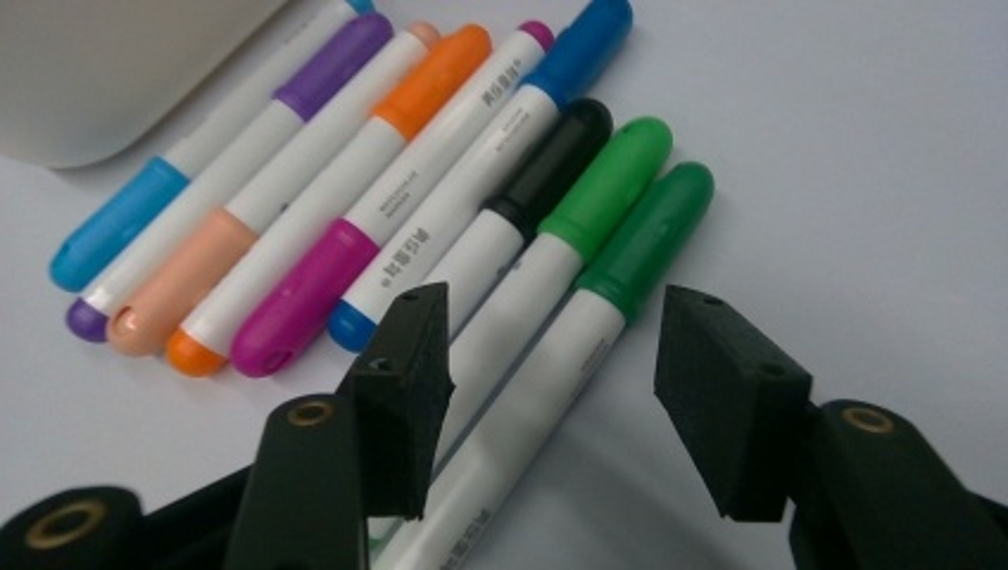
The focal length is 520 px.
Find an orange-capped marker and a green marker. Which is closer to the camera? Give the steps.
Orange-capped marker: pixel (410, 105), depth ≈ 15.7 cm
Green marker: pixel (578, 224), depth ≈ 13.2 cm
Depths: 13.2 < 15.7
Closer to the camera: green marker
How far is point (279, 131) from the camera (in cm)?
16.2
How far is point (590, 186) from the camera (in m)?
0.136
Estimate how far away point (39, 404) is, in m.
0.149
